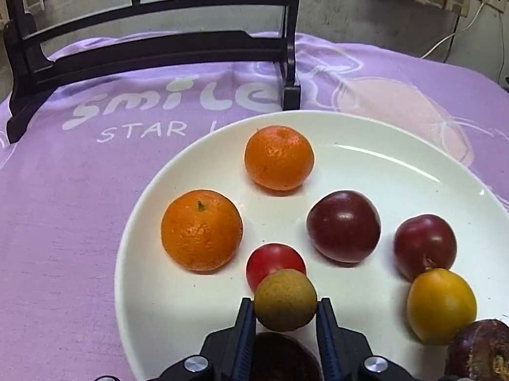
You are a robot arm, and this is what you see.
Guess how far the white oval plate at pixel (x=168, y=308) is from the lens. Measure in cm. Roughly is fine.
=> I'd say 14 cm.
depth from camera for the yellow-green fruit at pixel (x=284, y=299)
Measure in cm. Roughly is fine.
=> The yellow-green fruit at pixel (x=284, y=299) sits about 11 cm away.
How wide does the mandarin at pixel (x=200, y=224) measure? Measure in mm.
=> It's about 42 mm across.
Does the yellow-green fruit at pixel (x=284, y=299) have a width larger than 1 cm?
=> Yes.
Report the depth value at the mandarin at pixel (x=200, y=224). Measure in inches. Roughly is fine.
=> That's 6 in.
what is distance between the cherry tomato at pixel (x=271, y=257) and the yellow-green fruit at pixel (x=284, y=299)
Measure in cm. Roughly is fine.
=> roughly 4 cm
